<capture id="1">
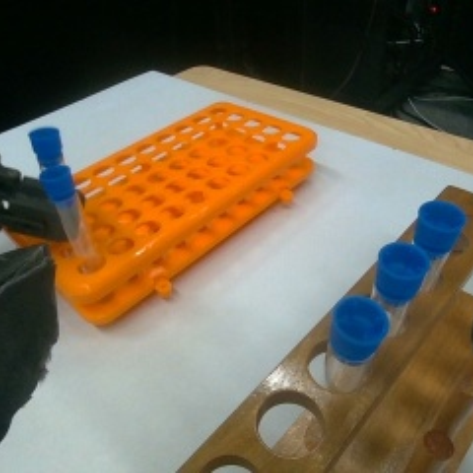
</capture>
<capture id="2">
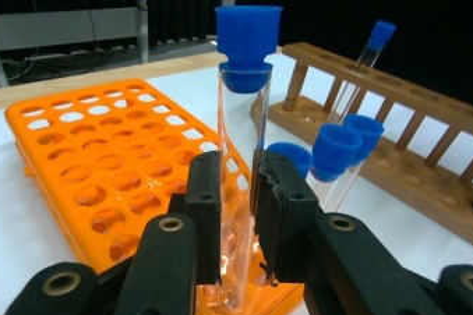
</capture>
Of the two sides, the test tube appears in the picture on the right.
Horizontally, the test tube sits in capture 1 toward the left.
